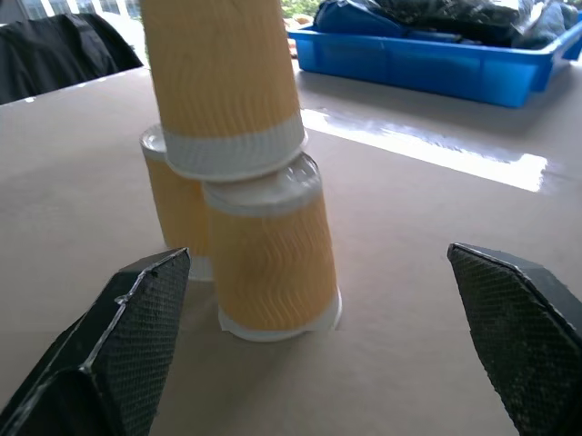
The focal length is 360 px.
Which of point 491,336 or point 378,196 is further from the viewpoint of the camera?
point 378,196

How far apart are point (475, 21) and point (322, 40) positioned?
0.627 feet

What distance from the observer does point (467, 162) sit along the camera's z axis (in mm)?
309

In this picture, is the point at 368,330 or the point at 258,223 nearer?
the point at 258,223

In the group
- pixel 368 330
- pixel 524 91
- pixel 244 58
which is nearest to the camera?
pixel 244 58

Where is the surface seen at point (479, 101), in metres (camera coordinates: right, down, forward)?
(0.222, -0.132, 0.407)

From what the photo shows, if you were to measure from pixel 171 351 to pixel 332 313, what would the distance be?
0.114m

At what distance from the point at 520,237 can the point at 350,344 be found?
5.46 inches

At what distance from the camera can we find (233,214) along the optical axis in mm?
144

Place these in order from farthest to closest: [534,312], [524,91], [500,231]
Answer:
[524,91], [500,231], [534,312]

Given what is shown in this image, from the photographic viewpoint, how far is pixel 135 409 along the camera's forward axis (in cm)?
6.5

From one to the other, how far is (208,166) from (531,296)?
111mm

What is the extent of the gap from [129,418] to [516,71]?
43.5 cm

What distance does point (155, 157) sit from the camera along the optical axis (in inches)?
7.51

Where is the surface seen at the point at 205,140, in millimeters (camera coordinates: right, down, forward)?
(-30, -29, 135)

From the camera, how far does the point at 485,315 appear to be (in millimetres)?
82

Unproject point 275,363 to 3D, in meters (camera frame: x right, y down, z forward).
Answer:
(-0.005, 0.070, 0.170)

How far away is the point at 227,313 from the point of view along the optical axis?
0.180m

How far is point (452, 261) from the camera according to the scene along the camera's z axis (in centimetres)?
10.1

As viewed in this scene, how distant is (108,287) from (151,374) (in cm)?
2.0

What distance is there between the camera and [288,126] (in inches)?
5.59

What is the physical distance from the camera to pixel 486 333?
0.081 m

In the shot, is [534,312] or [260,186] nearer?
[534,312]
